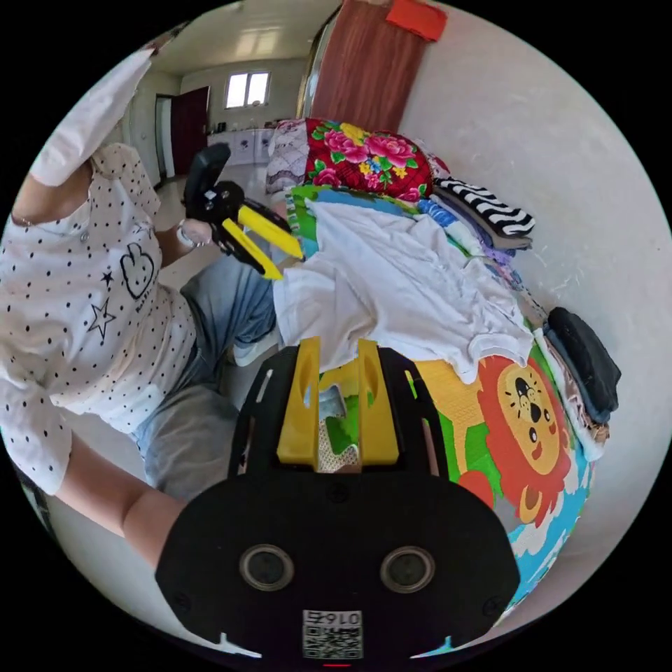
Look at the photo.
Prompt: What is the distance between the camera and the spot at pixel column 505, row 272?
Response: roughly 80.3 centimetres

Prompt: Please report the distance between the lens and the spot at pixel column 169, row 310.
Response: roughly 36.3 centimetres

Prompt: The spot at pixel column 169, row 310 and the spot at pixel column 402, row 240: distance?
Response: roughly 70.5 centimetres

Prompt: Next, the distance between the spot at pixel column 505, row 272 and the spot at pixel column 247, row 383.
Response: roughly 153.5 centimetres

